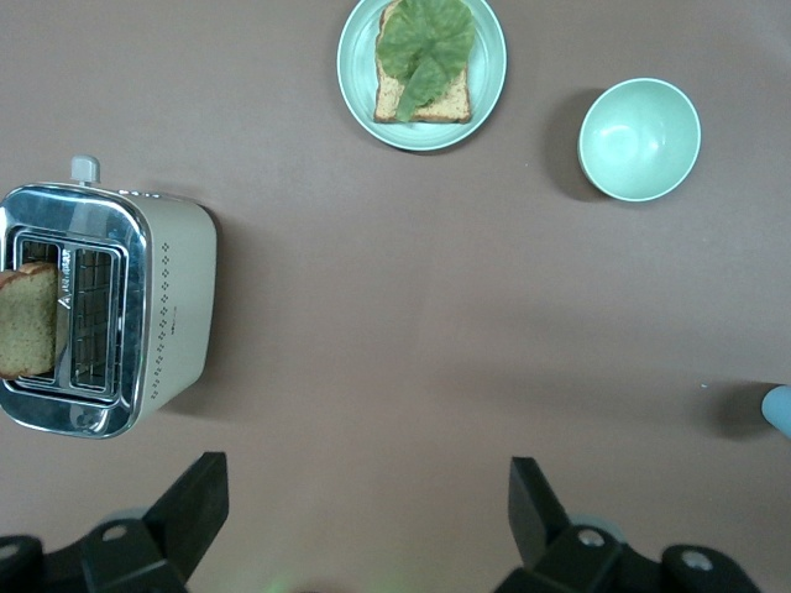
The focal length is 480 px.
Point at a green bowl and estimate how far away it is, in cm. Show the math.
Pixel: (640, 129)
Edge pixels: (639, 78), (639, 200)
Apparent size = 200 - 78 = 122 px
Physical size ~ 13.5 cm
Depth = focal length * physical size / apparent size = 480 * 13.5 / 122 = 53.1 cm
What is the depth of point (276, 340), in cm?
64.1
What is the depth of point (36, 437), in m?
0.674
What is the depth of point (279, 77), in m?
0.588
